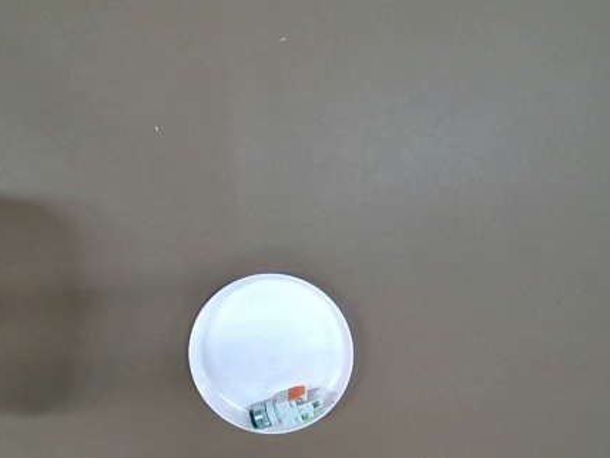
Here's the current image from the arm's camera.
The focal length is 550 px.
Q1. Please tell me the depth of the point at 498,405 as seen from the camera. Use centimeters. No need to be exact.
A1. I'd estimate 62 cm.

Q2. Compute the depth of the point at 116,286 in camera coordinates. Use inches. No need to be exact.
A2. Approximately 24 in.

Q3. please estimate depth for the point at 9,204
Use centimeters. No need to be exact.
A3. I'd estimate 62 cm.

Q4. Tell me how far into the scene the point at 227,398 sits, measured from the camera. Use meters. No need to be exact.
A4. Depth: 0.62 m.

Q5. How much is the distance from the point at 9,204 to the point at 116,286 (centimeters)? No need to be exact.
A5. Roughly 15 cm.

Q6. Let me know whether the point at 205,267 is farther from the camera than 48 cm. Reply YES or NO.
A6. YES

